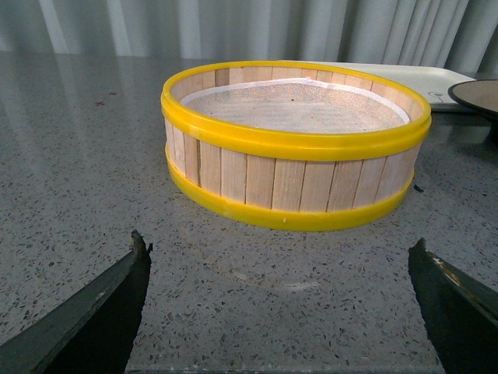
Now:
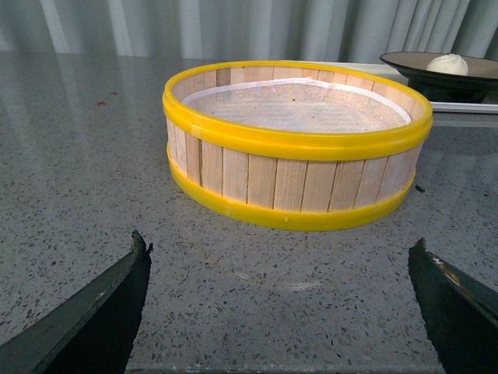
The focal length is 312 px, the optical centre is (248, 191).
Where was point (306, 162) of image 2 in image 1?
[305, 162]
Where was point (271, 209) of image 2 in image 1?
[270, 209]
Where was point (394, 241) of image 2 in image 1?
[392, 242]
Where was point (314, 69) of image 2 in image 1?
[313, 69]
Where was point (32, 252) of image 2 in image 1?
[30, 253]
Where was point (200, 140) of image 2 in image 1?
[198, 141]
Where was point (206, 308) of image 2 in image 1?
[204, 309]
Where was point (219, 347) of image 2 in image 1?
[216, 348]
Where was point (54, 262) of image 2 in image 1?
[51, 263]
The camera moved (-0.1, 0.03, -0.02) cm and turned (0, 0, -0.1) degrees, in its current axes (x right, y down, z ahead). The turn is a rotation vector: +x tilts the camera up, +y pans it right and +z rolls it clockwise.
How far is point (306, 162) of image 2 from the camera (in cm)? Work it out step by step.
Same point in image 1: (305, 162)
Lens distortion: small
Without the rotation = (305, 162) rotated by (0, 0, 0.1) degrees = (305, 162)
Disparity in x = 305 - 306 = -1 px, too small to triangulate
Depth: about 17.6 cm
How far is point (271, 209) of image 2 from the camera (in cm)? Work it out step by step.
Same point in image 1: (270, 209)
Lens distortion: small
Without the rotation = (270, 209) rotated by (0, 0, 0.1) degrees = (270, 209)
Disparity in x = 270 - 271 = -1 px, too small to triangulate
Depth: about 19.4 cm
